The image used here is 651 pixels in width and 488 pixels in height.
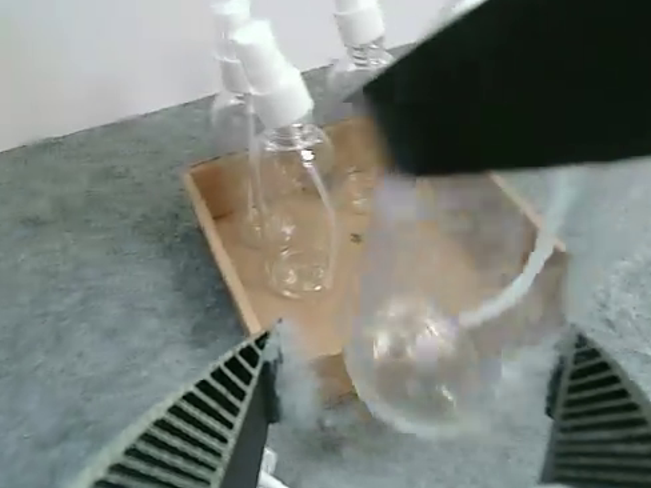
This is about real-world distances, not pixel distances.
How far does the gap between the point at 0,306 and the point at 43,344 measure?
4.3 cm

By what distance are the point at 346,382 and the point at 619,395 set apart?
0.577 feet

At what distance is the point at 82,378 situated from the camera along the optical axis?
29.7 cm

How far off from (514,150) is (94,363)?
0.934 ft

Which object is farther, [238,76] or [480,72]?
[238,76]

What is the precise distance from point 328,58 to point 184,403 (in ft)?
1.40

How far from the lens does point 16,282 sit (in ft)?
1.13

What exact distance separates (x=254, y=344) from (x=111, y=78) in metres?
0.37

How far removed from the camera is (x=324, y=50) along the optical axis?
486 mm

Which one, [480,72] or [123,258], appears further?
[123,258]

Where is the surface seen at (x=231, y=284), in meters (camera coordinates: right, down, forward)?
(-0.044, 0.019, 0.281)

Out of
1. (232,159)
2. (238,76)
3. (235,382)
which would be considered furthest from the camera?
(232,159)

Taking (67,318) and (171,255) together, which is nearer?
(67,318)

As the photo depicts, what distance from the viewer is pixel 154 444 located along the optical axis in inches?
3.77

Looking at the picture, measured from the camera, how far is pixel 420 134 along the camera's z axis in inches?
2.93

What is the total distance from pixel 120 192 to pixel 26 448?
0.18 m

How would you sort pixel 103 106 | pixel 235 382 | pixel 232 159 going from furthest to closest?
1. pixel 103 106
2. pixel 232 159
3. pixel 235 382

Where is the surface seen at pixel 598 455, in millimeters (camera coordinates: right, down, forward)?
(40, 31, 89)

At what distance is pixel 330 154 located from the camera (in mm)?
277

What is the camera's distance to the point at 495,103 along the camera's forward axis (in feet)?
0.20

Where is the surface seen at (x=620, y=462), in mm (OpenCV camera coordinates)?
(42, 31, 87)

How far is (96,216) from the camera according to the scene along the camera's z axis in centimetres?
37.9

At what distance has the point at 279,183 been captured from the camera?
0.27 meters
